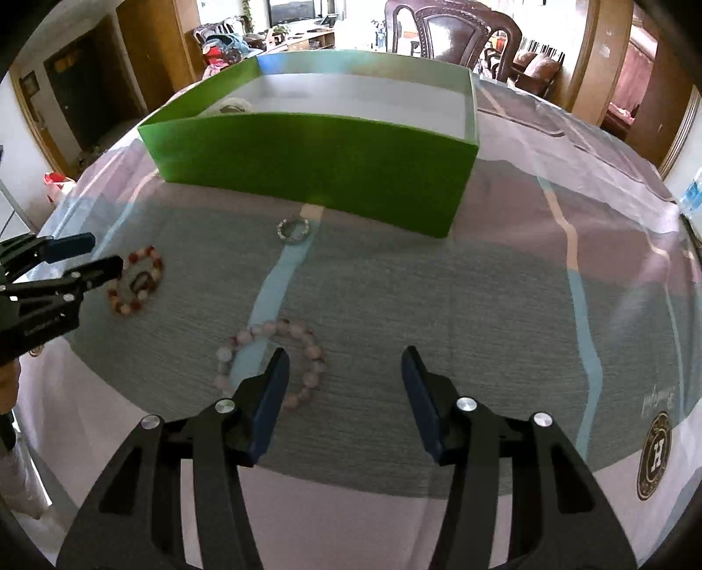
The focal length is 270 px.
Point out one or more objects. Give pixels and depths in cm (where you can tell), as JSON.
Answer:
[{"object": "red-and-white bead bracelet", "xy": [135, 287]}, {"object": "green box", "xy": [316, 171], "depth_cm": 15.8}, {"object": "dark wooden chair", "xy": [452, 31]}, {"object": "small silver ring", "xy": [292, 229]}, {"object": "round logo", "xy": [656, 456]}, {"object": "pale pink bead bracelet", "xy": [311, 352]}]

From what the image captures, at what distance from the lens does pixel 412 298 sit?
0.491 feet

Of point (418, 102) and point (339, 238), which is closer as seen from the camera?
point (339, 238)

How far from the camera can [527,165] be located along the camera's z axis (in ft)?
0.731

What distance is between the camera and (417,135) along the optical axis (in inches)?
4.50

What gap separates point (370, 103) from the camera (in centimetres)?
27.4

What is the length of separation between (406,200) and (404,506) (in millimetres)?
168

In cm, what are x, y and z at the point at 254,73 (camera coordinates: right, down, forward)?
(-12.5, -28.6, 26.6)

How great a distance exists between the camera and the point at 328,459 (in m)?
0.109

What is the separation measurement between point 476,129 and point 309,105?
0.241 meters

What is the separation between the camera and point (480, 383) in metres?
0.124

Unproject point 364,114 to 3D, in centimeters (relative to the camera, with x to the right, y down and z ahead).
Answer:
(2.0, -19.1, 25.8)

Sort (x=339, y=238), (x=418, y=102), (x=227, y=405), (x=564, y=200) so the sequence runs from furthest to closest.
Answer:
(x=418, y=102), (x=564, y=200), (x=339, y=238), (x=227, y=405)

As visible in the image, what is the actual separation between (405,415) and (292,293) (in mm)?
90

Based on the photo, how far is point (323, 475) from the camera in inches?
4.12

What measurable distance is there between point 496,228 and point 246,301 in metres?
0.179

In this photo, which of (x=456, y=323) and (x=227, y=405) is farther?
(x=456, y=323)

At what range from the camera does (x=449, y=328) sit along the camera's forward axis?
0.140 m
